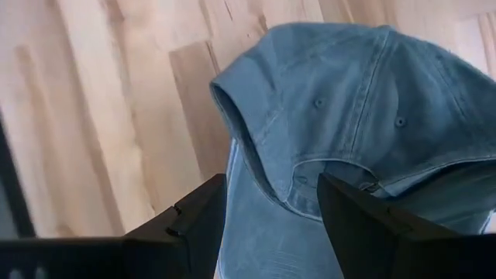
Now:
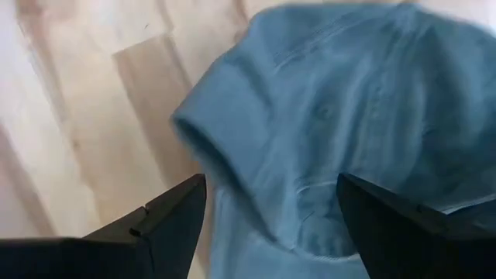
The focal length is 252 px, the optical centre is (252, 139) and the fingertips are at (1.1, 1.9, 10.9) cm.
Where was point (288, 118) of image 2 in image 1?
[290, 105]
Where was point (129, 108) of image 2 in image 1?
[175, 91]
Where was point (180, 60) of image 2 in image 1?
[215, 59]
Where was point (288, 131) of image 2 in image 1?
[290, 114]
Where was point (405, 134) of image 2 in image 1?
[381, 124]
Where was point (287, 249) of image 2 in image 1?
[280, 202]
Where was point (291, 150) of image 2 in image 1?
[292, 132]
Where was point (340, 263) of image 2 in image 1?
[320, 220]
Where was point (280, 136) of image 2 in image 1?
[283, 116]
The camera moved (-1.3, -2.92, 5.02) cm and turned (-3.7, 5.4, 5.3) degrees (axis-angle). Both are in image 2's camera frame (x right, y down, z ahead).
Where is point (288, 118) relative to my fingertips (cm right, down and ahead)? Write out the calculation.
Match in image 1: (290, 105)
Lens distortion: small
Without the rotation = (290, 105) rotated by (3.7, -5.4, -5.3) degrees = (262, 86)
Parallax in y = 86 - 118 = -32 px
Pixels from centre = 86 - 139 = -53 px
Depth = (focal length * move down - pixels from centre * move ahead) / parallax = (252 * (-2.92) - (-53) * 5.02) / (-32) = (-735.84 - (-266.06)) / (-32) = -469.78 / (-32) = 14.7 cm
Right of the camera = (x - centre x) * depth / focal length = (288 - 252) * 14.7 / 252 = 2.1 cm
Down from the camera = (y - centre y) * depth / focal length = (118 - 139) * 14.7 / 252 = -1.2 cm
Offset = (right, down, depth) - fingertips = (2.1, -1.2, 14.7) - (1.1, 1.9, 10.9) = (1.0, -3.1, 3.8) cm
Between the fingers? no
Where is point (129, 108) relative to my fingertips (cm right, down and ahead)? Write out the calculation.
Match in image 1: (175, 91)
Lens distortion: small
Without the rotation = (175, 91) rotated by (3.7, -5.4, -5.3) degrees = (142, 81)
Parallax in y = 81 - 108 = -27 px
Pixels from centre = 81 - 139 = -58 px
Depth = (focal length * move down - pixels from centre * move ahead) / parallax = (252 * (-2.92) - (-58) * 5.02) / (-27) = (-735.84 - (-291.16)) / (-27) = -444.68 / (-27) = 16.5 cm
Right of the camera: about -8.2 cm
Down from the camera: about -2.1 cm
Offset = (right, down, depth) - fingertips = (-8.2, -2.1, 16.5) - (1.1, 1.9, 10.9) = (-9.3, -4.0, 5.6) cm
Between the fingers? no
